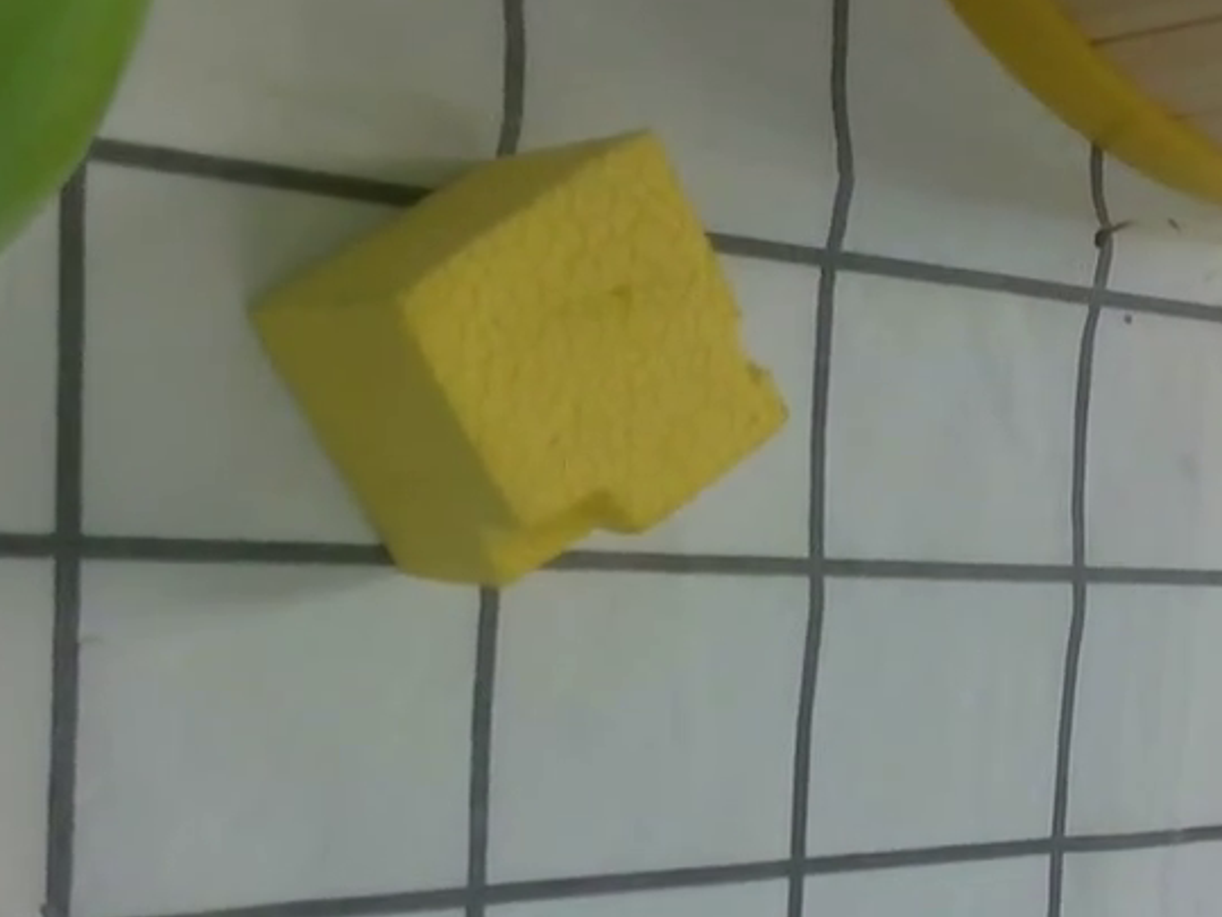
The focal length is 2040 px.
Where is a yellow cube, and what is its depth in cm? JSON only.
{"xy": [537, 395], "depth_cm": 19.9}
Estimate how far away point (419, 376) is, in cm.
19.5
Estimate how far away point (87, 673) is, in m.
0.210
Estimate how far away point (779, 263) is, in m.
0.259
